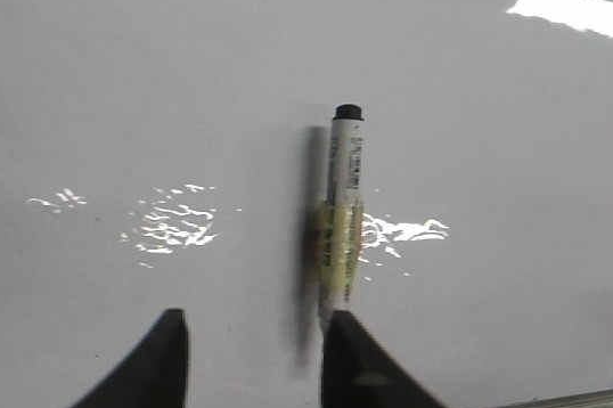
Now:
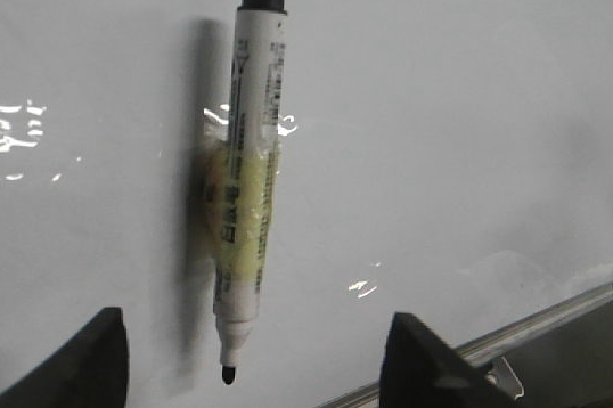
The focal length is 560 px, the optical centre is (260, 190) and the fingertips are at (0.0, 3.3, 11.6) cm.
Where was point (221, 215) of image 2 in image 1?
[322, 248]
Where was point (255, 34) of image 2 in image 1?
[342, 133]
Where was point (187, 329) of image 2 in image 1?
[302, 332]
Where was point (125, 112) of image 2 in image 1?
[263, 184]
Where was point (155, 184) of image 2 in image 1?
[280, 231]
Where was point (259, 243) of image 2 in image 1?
[346, 266]
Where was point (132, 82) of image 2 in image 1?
[268, 166]
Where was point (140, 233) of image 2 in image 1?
[271, 261]
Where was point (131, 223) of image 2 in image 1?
[265, 254]
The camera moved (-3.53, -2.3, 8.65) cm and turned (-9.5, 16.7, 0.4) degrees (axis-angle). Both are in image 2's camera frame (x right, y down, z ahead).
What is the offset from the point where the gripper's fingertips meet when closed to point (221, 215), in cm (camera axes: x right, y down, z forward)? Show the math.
In image 1: (322, 248)
Lens distortion: small
Corrected for the turn = (322, 248) rotated by (9.5, -16.7, -0.4) degrees = (157, 154)
Parallax in x = 157 - 221 = -64 px
Pixels from centre = 157 - 260 = -103 px
Depth = (focal length × move right - pixels from centre × move ahead) / parallax = (560 × (-3.53) - (-103) × 8.65) / (-64) = (-1976.8 - (-890.95)) / (-64) = -1085.85 / (-64) = 17.0 cm
Right of the camera = (x - centre x) × depth / focal length = (221 - 260) × 17.0 / 560 = -1.2 cm
Down from the camera = (y - centre y) × depth / focal length = (215 - 190) × 17.0 / 560 = 0.8 cm
Offset = (right, down, depth) - fingertips = (-1.2, 0.8, 17.0) - (0.0, 3.3, 11.6) = (-1.2, -2.5, 5.4) cm
Is that point where the fingertips would close? no
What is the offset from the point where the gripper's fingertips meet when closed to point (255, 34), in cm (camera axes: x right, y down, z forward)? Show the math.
In image 1: (342, 133)
Lens distortion: small
Corrected for the turn = (342, 133) rotated by (9.5, -16.7, -0.4) degrees = (176, 36)
Parallax in x = 176 - 255 = -79 px
Pixels from centre = 176 - 260 = -84 px
Depth = (focal length × move right - pixels from centre × move ahead) / parallax = (560 × (-3.53) - (-84) × 8.65) / (-79) = (-1976.8 - (-726.6)) / (-79) = -1250.2 / (-79) = 15.8 cm
Right of the camera = (x - centre x) × depth / focal length = (255 - 260) × 15.8 / 560 = -0.1 cm
Down from the camera = (y - centre y) × depth / focal length = (34 - 190) × 15.8 / 560 = -4.4 cm
Offset = (right, down, depth) - fingertips = (-0.1, -4.4, 15.8) - (0.0, 3.3, 11.6) = (-0.1, -7.7, 4.2) cm
Is that point where the fingertips would close? no
